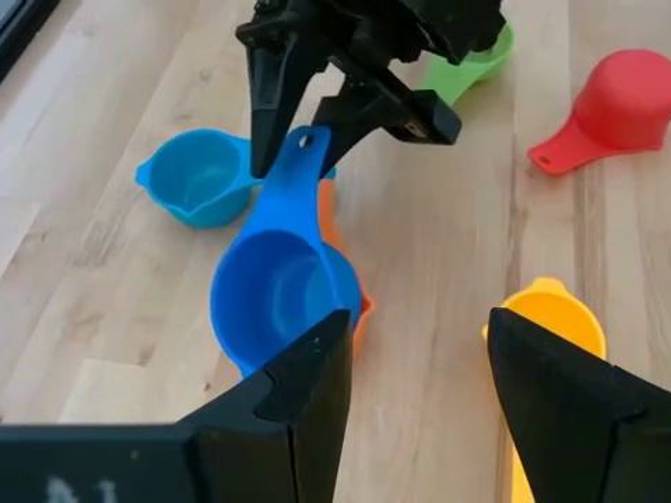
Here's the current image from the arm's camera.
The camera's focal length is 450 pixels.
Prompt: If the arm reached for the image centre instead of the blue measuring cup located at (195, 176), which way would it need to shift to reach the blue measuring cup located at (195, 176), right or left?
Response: left

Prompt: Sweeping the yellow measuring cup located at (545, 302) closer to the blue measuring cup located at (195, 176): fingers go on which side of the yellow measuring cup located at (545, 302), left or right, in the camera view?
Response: right

